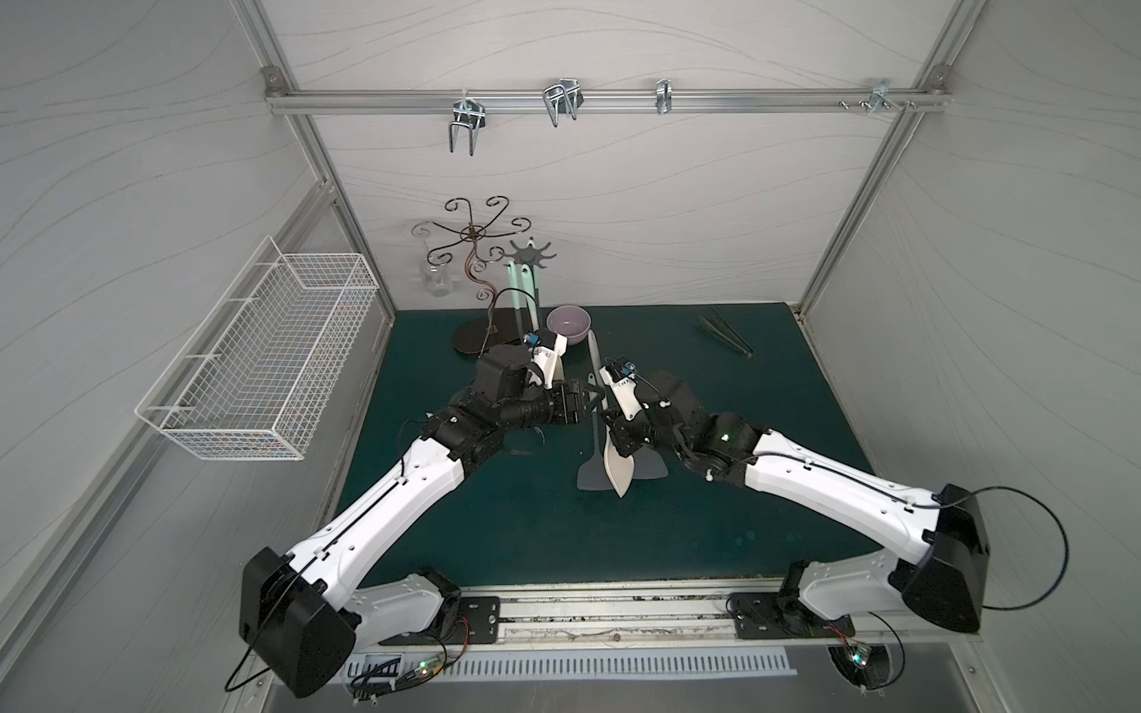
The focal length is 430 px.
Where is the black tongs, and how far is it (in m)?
(738, 343), 1.159 m
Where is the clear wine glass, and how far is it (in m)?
(433, 275), 1.007 m
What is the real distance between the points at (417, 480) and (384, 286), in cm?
84.8
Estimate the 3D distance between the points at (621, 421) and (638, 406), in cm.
11.1
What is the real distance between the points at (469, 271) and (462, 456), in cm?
59.8
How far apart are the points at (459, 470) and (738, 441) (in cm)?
33.8
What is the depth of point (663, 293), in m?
1.188
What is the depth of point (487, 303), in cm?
109.7
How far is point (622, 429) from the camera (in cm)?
66.1
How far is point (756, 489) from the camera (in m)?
0.538
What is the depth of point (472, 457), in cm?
53.6
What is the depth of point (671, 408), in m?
0.544
